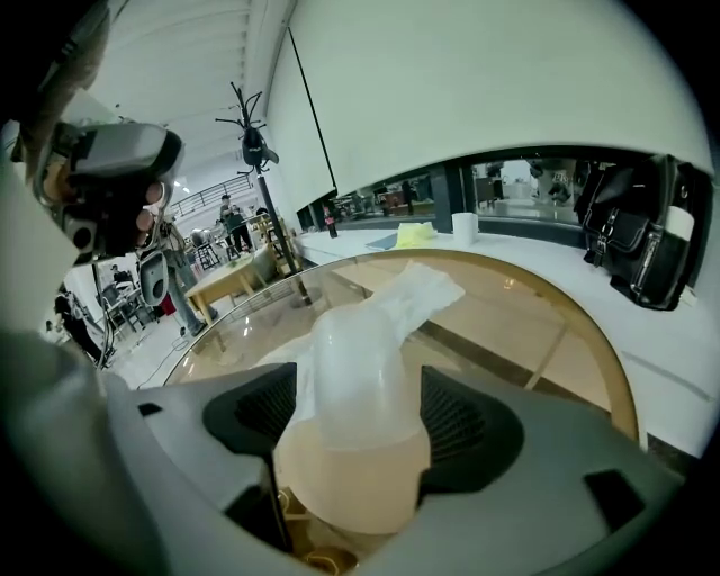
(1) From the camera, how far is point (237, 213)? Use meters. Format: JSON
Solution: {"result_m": 3.654}
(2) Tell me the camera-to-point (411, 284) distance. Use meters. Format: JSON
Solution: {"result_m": 0.215}
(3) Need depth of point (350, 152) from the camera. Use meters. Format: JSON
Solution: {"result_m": 0.861}
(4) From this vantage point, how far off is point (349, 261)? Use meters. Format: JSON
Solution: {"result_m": 0.459}
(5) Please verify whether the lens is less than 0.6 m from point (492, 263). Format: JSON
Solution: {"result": true}
